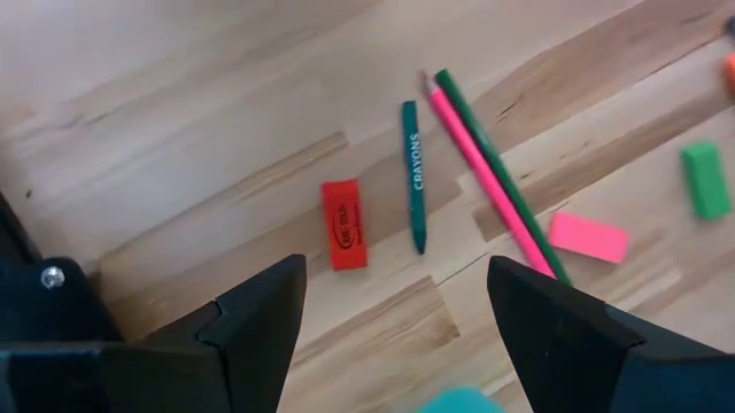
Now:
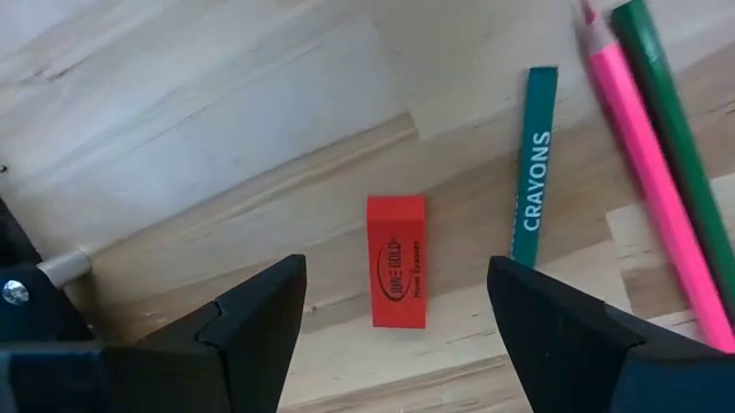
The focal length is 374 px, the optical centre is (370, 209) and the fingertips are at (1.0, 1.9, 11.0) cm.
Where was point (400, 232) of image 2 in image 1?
[345, 201]
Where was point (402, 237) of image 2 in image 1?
[347, 204]
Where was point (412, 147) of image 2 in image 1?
[345, 151]
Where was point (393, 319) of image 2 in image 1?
[346, 262]
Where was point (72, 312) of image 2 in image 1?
[92, 299]
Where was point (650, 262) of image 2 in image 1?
[483, 205]
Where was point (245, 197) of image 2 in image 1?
[234, 195]
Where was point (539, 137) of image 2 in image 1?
[413, 136]
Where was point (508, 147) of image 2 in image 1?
[398, 147]
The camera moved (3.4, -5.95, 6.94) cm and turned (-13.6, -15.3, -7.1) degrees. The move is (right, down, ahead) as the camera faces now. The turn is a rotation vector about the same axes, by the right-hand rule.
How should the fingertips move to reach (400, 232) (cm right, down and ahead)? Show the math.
In image 1: (345, 201)
Lens distortion: small
With the camera's turn undone = (345, 201) rotated by (13.6, 15.3, 7.1) degrees = (454, 112)
Disparity in y = 112 − 232 = -120 px
Pixels from centre = 112 − 209 = -97 px
Depth = (focal length × move down − pixels from centre × move ahead) / disparity = (374 × (-5.95) − (-97) × 6.94) / (-120) = (-2225.3 − (-673.18)) / (-120) = -1552.12 / (-120) = 12.9 cm
Right of the camera = (x − centre x) × depth / focal length = (400 − 370) × 12.9 / 374 = 1.0 cm
Down from the camera = (y − centre y) × depth / focal length = (232 − 209) × 12.9 / 374 = 0.8 cm
Offset = (right, down, depth) − fingertips = (1.0, 0.8, 12.9) − (1.0, 1.9, 11.0) = (0.0, -1.1, 1.9) cm
Between the fingers? no
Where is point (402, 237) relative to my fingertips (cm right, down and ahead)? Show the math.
In image 1: (347, 204)
Lens distortion: small
With the camera's turn undone = (347, 204) rotated by (13.6, 15.3, 7.1) degrees = (456, 115)
Disparity in y = 115 − 237 = -122 px
Pixels from centre = 115 − 209 = -94 px
Depth = (focal length × move down − pixels from centre × move ahead) / disparity = (374 × (-5.95) − (-94) × 6.94) / (-122) = (-2225.3 − (-652.36)) / (-122) = -1572.94 / (-122) = 12.9 cm
Right of the camera = (x − centre x) × depth / focal length = (402 − 370) × 12.9 / 374 = 1.1 cm
Down from the camera = (y − centre y) × depth / focal length = (237 − 209) × 12.9 / 374 = 1.0 cm
Offset = (right, down, depth) − fingertips = (1.1, 1.0, 12.9) − (1.0, 1.9, 11.0) = (0.1, -0.9, 1.9) cm
Between the fingers? no
